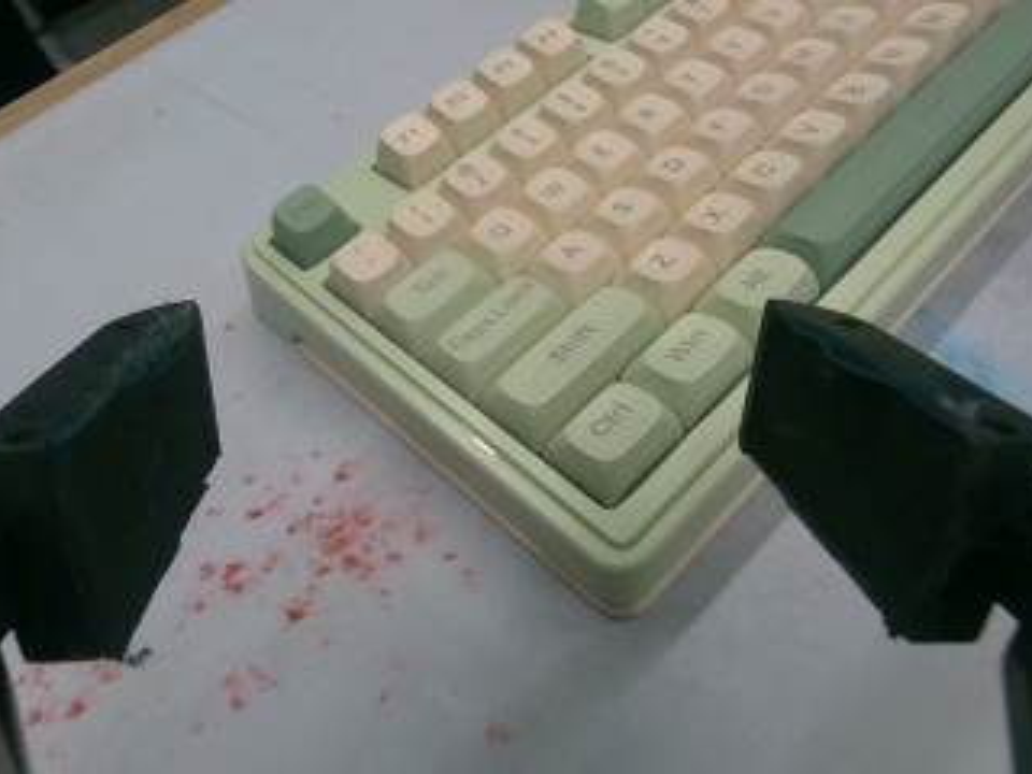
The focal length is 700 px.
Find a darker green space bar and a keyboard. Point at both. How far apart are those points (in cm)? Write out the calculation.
Darker green space bar: at (904, 156), depth ≈ 16.1 cm
Keyboard: at (698, 156), depth ≈ 17.3 cm
Offset in the image plane ≈ 4.4 cm
Depth offset = 17.3 - 16.1 = 1.2 cm
Straight-line distance = √(offset in the image plane² + depth offset²) = √(4.4² + 1.2²) = 4.6 cm
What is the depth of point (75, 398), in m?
0.075
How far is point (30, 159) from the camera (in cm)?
33.5
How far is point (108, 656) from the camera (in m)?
0.073
